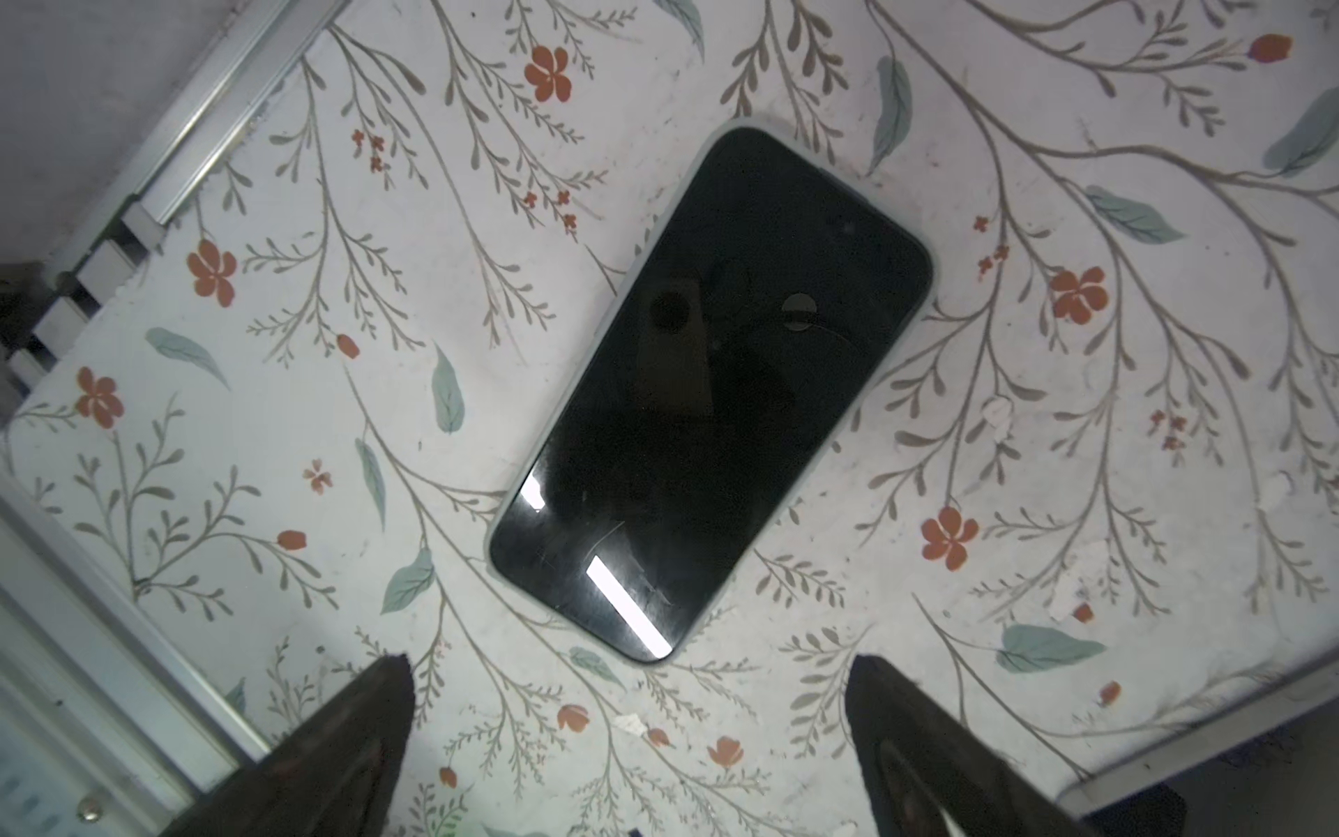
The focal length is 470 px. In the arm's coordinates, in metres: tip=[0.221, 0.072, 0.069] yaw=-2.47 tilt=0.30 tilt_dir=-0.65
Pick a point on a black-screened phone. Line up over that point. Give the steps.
Black-screened phone: pixel (713, 391)
Spot straight below the gripper: (650, 558)
Offset right in the image ≈ 0.019 m
Offset up in the image ≈ 0.049 m
Image right, in the arm's axes = (cos(yaw), sin(yaw)) = (cos(-2.47), sin(-2.47)) = (-0.783, -0.622)
Image up, in the arm's axes = (-sin(yaw), cos(yaw)) = (0.622, -0.783)
Move = offset right × image right + offset up × image up = 0.019 × (-0.783, -0.622) + 0.049 × (0.622, -0.783) = (0.016, -0.050) m
Goal = tip + move = (0.221, 0.072) + (0.016, -0.050) = (0.237, 0.022) m
Distance to move = √(0.016² + (-0.050)²) = 0.052 m
Lined up before moving (within 0.02 m)? 0.052 ≥ 0.02, so no
